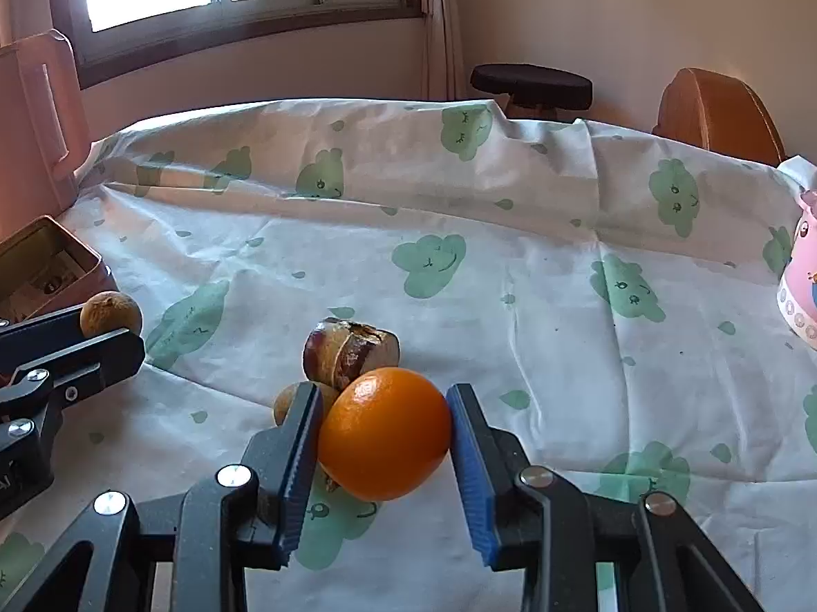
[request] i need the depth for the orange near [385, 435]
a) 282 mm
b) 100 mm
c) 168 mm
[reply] b) 100 mm
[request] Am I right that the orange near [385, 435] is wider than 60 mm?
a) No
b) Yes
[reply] a) No
